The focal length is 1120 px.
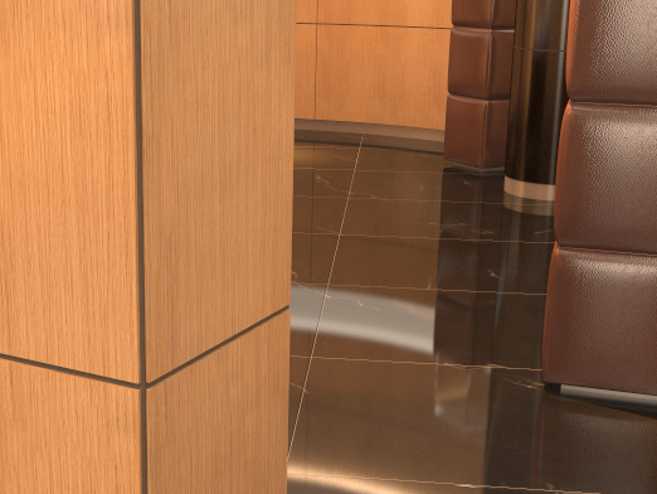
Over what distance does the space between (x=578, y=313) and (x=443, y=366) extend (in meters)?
0.57

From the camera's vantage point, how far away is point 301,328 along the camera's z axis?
4.57 metres

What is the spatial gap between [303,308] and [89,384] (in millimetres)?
3439

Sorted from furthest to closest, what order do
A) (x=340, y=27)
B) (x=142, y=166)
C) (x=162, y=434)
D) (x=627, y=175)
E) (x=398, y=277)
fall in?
(x=340, y=27) > (x=398, y=277) > (x=627, y=175) > (x=162, y=434) > (x=142, y=166)

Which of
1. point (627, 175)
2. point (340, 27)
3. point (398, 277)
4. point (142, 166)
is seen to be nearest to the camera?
point (142, 166)

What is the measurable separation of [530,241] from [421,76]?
3.59 m

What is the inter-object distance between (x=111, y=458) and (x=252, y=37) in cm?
59

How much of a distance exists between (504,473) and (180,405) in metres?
2.05

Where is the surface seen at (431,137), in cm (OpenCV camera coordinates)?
(86, -92, 955)

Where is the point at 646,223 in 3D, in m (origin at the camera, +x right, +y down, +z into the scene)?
(1.03, -0.08, 3.74)

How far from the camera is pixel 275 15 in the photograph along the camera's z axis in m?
1.56

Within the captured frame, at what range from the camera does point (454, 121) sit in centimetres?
825

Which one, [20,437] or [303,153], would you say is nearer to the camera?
[20,437]

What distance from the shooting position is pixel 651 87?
3.64m

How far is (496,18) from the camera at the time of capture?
25.7ft

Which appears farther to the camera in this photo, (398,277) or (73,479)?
(398,277)

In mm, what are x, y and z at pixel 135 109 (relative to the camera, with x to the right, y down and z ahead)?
(-226, -161, 1293)

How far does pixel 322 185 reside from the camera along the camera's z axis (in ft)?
24.6

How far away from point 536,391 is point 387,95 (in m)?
5.92

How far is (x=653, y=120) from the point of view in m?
3.67

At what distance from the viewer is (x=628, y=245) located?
3.78 metres

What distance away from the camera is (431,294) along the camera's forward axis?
201 inches

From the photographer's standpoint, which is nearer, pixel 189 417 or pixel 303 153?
pixel 189 417
